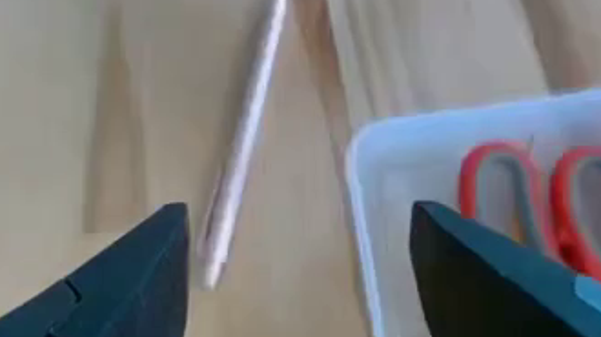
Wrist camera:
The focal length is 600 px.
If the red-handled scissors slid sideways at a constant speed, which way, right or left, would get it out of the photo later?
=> left
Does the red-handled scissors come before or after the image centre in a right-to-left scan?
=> before
